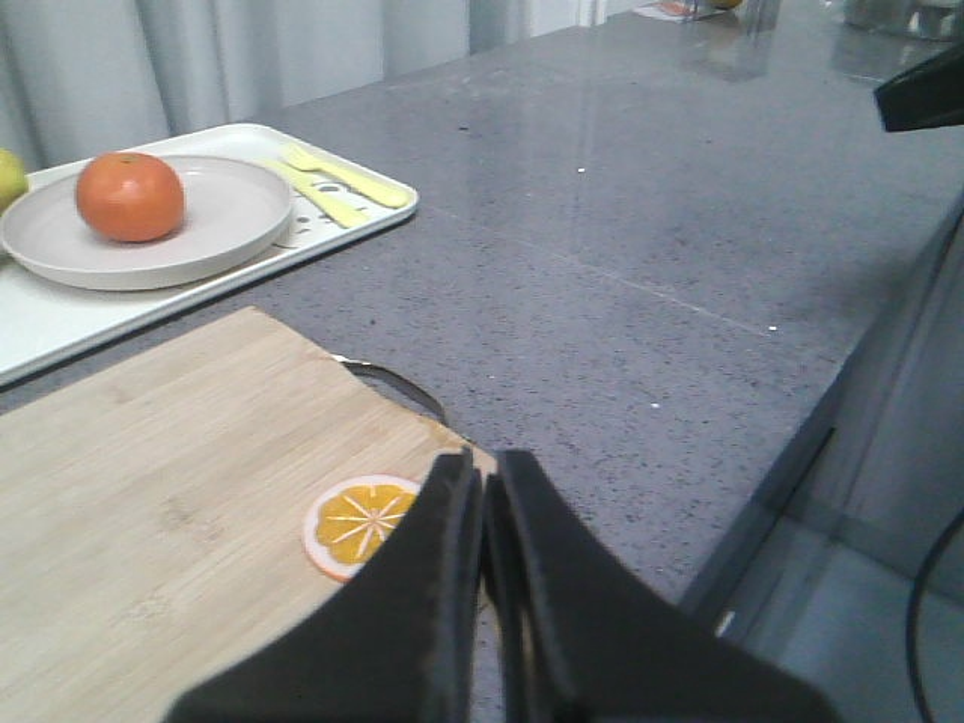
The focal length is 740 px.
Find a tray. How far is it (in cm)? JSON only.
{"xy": [51, 323], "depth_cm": 46.0}
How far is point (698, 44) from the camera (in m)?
1.124
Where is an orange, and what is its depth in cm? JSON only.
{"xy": [128, 195], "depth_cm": 51.1}
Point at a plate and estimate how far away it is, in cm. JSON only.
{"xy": [238, 204], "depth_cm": 60.5}
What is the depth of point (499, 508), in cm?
10.9
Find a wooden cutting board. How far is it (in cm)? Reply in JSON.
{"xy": [161, 481], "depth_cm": 33.8}
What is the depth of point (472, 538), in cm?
10.2
